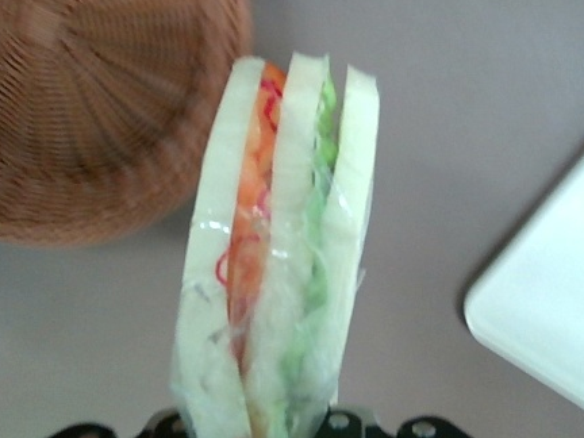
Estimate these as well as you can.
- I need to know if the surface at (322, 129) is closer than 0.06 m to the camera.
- no
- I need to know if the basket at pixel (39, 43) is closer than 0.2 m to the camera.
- no
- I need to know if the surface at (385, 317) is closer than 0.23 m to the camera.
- no
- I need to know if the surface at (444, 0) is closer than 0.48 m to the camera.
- yes
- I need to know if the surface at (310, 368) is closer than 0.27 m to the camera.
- yes
